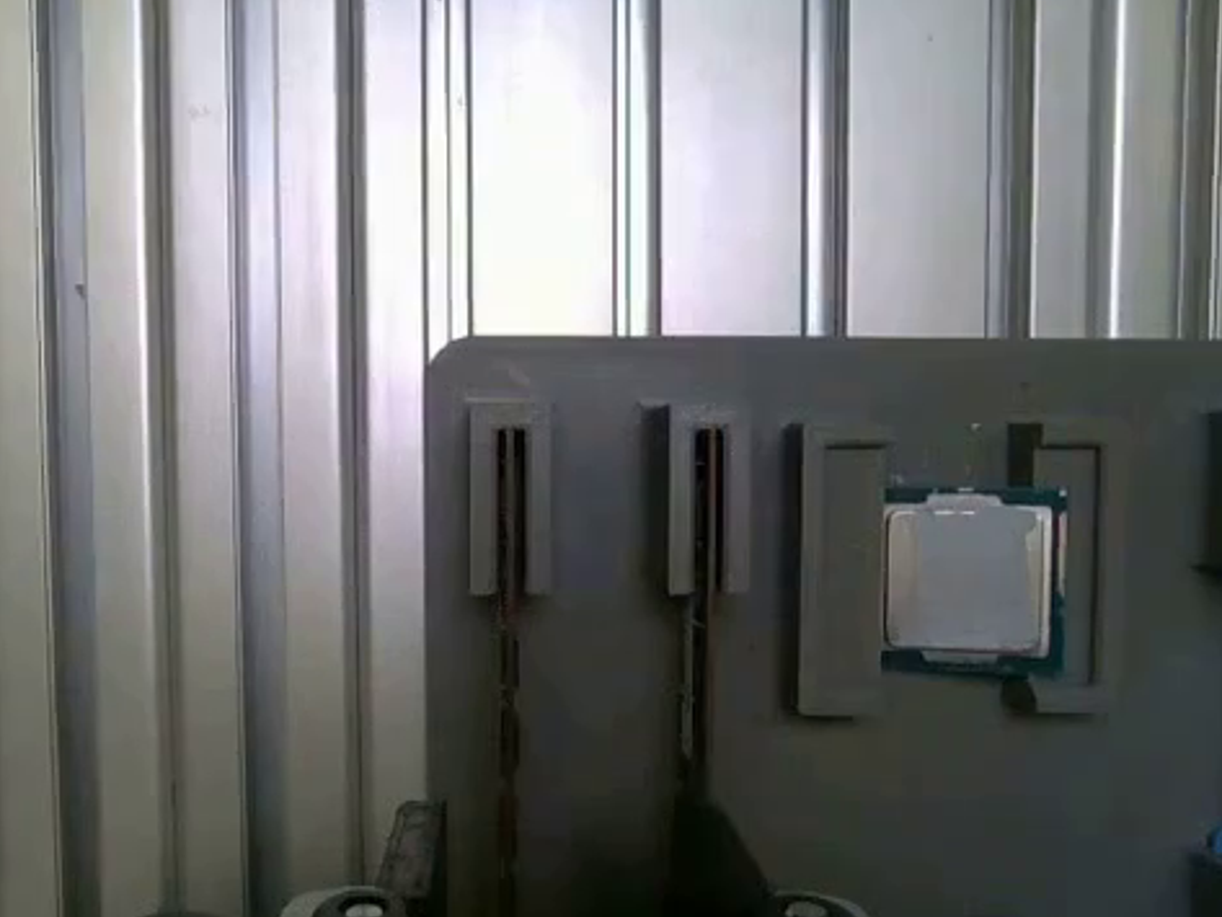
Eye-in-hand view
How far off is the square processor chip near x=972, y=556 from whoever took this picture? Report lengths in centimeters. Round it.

20

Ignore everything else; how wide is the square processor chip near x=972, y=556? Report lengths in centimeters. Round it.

3

